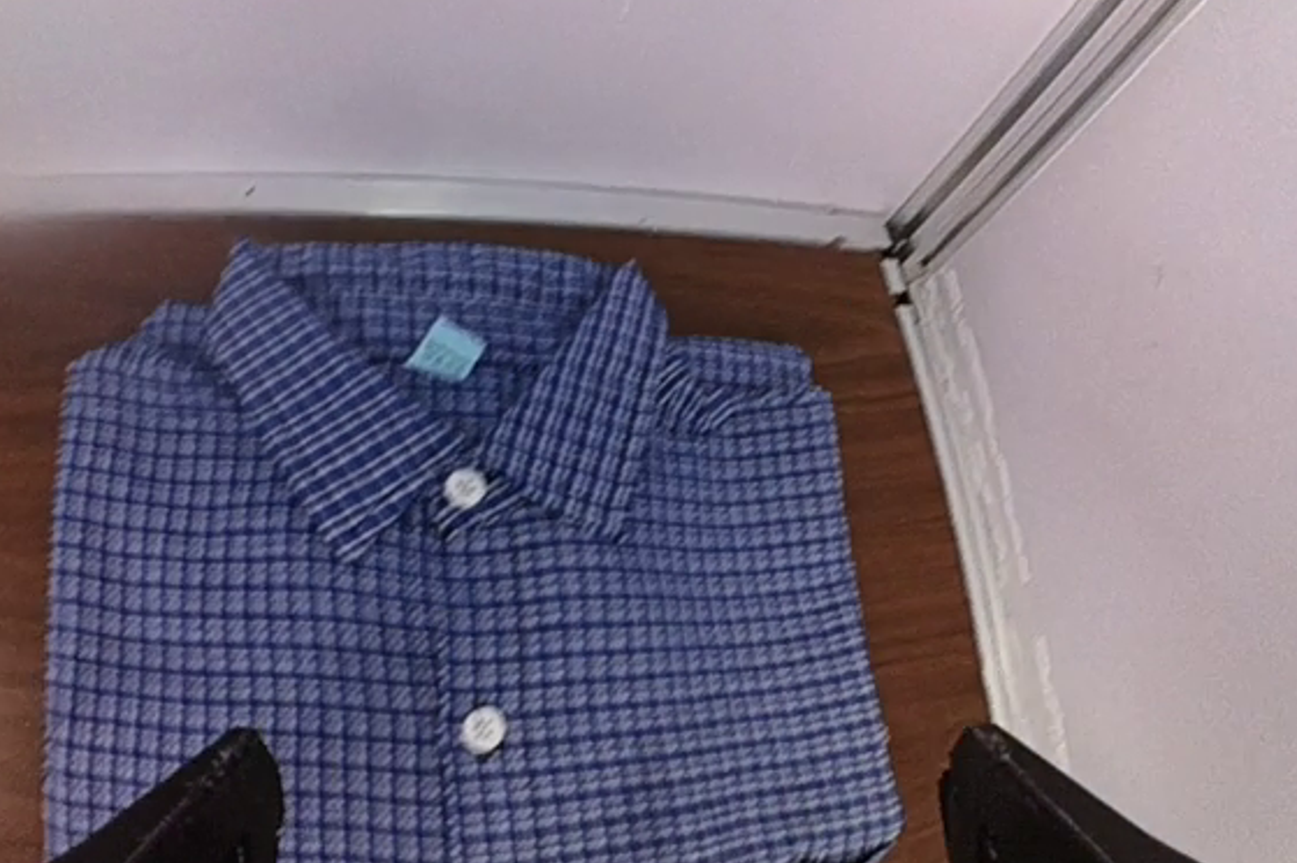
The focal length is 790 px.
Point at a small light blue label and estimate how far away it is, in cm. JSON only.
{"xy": [448, 351], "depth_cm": 26.6}
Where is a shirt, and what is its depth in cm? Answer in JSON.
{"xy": [527, 611], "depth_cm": 23.7}
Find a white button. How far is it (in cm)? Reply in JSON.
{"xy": [486, 727], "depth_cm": 21.5}
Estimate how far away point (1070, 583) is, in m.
0.323
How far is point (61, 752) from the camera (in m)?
0.175
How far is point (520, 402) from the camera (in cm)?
26.5
